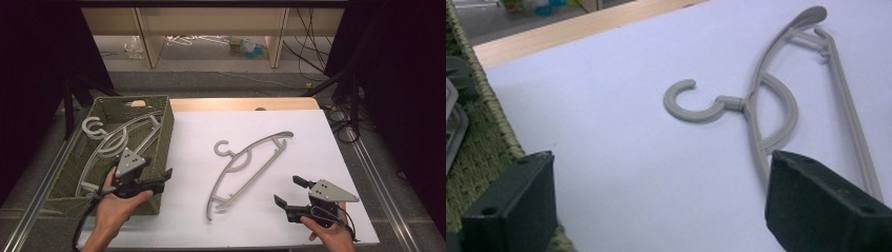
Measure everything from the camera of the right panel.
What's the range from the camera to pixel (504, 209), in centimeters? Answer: I'd estimate 6.5 centimeters.
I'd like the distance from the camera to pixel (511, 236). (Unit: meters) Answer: Its depth is about 0.066 meters.
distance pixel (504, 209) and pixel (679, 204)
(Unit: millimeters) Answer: 222 millimeters or so.
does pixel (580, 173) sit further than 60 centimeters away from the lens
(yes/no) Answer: No.
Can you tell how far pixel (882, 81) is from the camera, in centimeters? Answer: Its depth is about 42.1 centimeters.
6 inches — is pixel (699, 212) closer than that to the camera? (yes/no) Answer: No.
